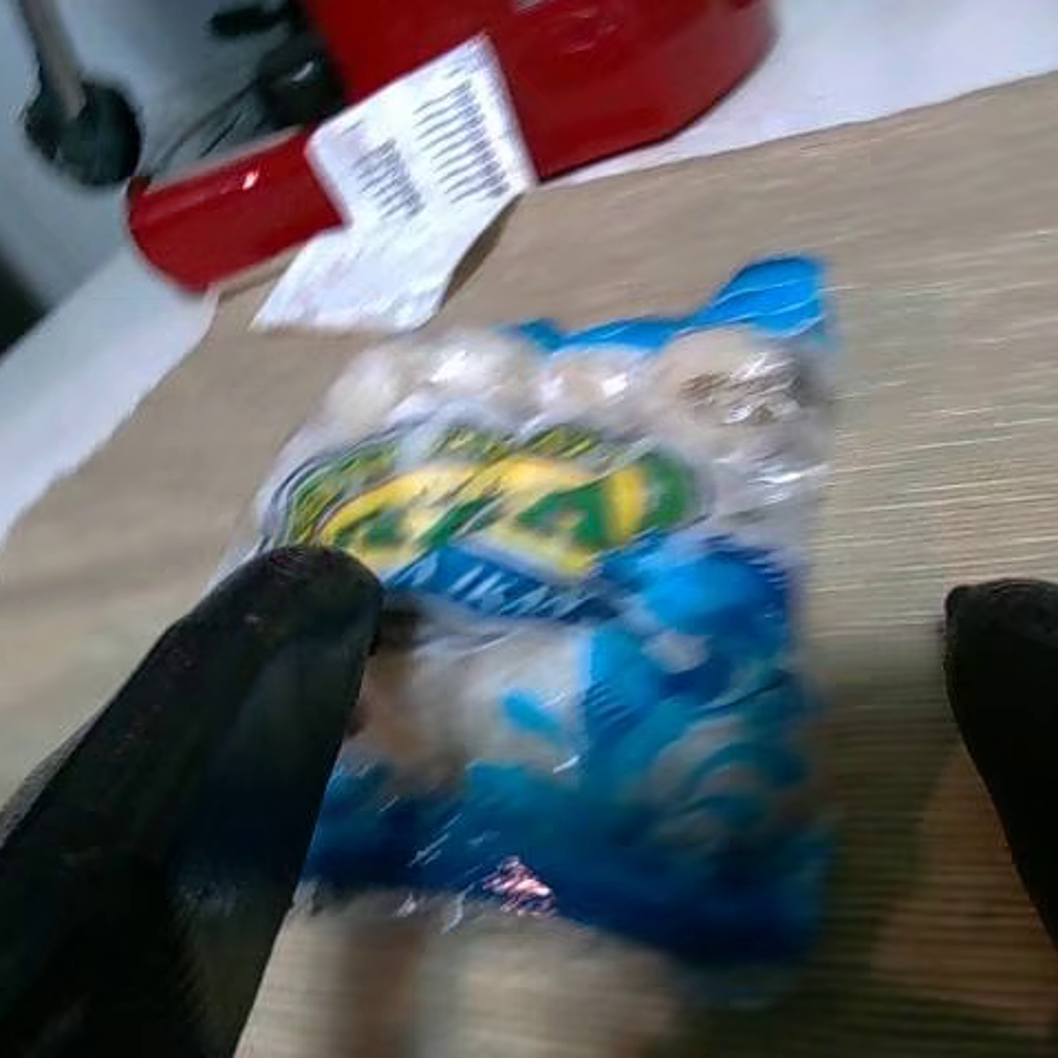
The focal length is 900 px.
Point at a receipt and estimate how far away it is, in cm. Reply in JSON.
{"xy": [419, 166], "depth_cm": 30.0}
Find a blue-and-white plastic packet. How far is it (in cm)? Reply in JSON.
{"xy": [580, 508], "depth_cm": 11.9}
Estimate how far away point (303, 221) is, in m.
0.331
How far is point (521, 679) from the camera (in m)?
0.102
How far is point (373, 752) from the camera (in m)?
0.106
